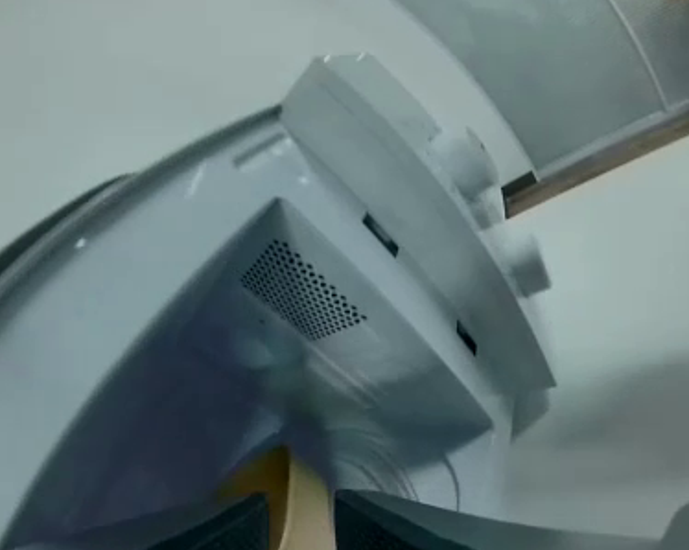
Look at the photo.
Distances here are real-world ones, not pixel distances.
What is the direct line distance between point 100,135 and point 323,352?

56.7 centimetres.

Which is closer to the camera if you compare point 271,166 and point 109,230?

Point 109,230.

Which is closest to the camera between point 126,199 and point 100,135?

Point 126,199.

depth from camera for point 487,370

15.7 centimetres.

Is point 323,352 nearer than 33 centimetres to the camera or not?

Yes.

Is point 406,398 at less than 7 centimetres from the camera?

No.

